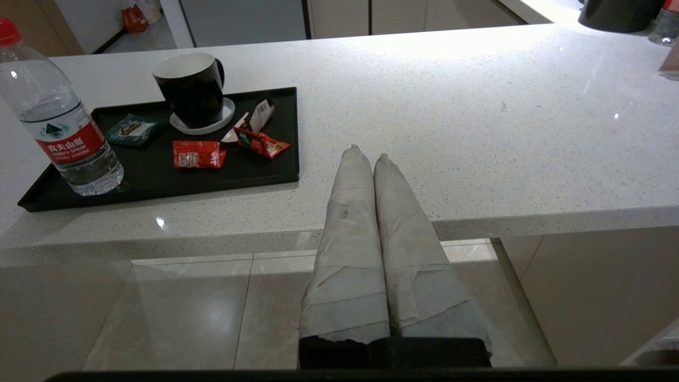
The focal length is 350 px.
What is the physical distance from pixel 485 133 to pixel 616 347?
703mm

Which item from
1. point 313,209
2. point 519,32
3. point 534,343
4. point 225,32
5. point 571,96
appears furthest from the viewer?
point 225,32

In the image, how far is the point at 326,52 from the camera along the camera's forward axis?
2.300ft

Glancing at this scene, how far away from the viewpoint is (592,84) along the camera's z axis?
0.57 metres

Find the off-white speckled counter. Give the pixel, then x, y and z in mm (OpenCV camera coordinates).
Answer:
(453, 121), at (173, -105, 520)

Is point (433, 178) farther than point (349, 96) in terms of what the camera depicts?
No

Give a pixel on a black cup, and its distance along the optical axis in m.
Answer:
(191, 86), 0.492 m

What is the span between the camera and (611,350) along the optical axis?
818mm

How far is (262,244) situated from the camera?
40.4 cm

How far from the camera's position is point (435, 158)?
46.4cm

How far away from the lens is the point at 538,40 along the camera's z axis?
70.3cm

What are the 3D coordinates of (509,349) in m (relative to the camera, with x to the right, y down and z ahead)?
(0.555, 0.516, 1.109)

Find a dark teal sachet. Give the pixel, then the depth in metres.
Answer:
[132,129], 0.526 metres

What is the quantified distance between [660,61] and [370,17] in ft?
4.86

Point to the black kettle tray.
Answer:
[132, 189]

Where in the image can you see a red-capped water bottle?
(61, 132)

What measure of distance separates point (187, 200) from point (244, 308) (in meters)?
0.88

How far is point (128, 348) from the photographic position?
3.699 ft

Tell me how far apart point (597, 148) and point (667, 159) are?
0.270 ft

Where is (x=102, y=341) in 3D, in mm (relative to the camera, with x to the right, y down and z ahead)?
(-789, 502, 1147)

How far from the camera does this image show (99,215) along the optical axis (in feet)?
1.36

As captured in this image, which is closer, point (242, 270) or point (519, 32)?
point (519, 32)
